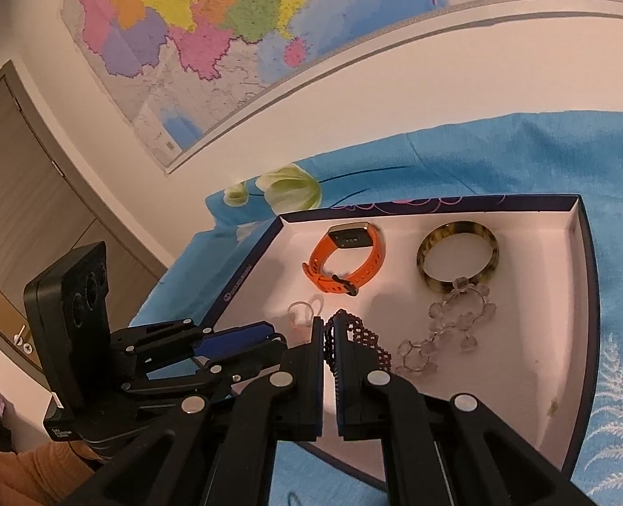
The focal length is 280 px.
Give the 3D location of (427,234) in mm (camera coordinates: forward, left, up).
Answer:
(211, -93, 15)

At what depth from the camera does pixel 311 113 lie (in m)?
0.312

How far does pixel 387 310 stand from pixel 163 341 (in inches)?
6.44

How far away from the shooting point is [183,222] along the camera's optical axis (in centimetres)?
82.8

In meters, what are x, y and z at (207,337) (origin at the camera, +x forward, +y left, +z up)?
(0.182, 0.074, -0.059)

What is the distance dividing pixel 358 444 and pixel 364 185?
26.9 cm

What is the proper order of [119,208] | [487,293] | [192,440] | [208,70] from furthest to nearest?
1. [119,208]
2. [208,70]
3. [487,293]
4. [192,440]

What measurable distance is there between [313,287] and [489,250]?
15.0cm

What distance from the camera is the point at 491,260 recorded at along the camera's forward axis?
6.03 inches

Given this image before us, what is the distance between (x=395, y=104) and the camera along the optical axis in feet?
0.823

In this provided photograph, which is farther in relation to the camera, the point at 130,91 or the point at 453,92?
the point at 130,91

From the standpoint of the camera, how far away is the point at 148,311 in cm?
43.9

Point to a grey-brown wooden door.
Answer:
(18, 186)

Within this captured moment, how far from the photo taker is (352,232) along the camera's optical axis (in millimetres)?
239

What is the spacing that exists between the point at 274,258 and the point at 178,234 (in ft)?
2.623

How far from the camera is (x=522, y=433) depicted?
85 mm

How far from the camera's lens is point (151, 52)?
322 millimetres

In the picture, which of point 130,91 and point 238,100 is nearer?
point 238,100
